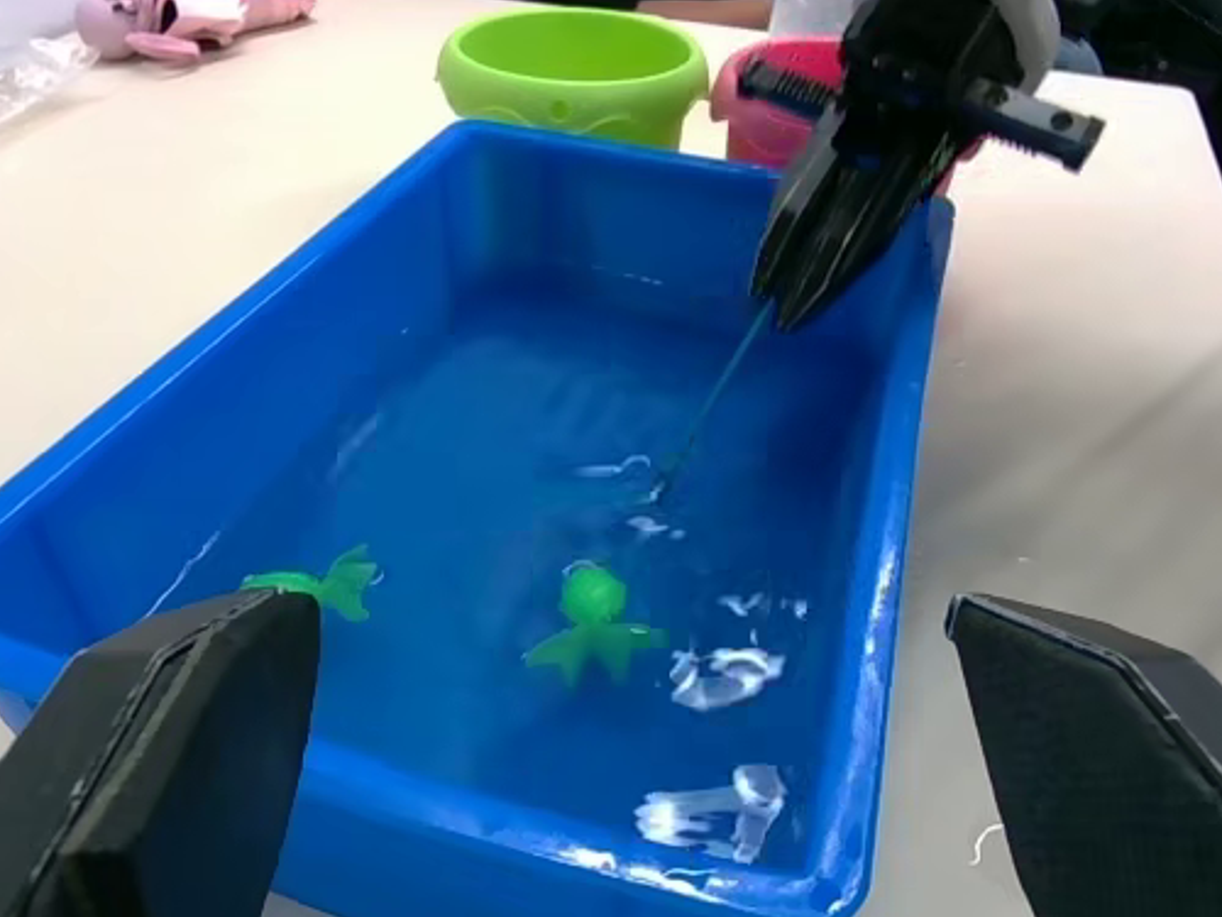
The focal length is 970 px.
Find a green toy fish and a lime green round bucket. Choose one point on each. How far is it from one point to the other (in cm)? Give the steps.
Green toy fish: at (592, 592), depth ~ 27.3 cm
Lime green round bucket: at (619, 55), depth ~ 49.4 cm
Offset across the image ~ 27.4 cm
Depth offset = 49.4 - 27.3 = 22.1 cm
Total distance = sqrt(offset across the image**2 + depth offset**2) = sqrt(27.4**2 + 22.1**2) = 35.2 cm
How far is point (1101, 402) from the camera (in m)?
0.410
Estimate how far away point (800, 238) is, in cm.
30.1
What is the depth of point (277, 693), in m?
0.086
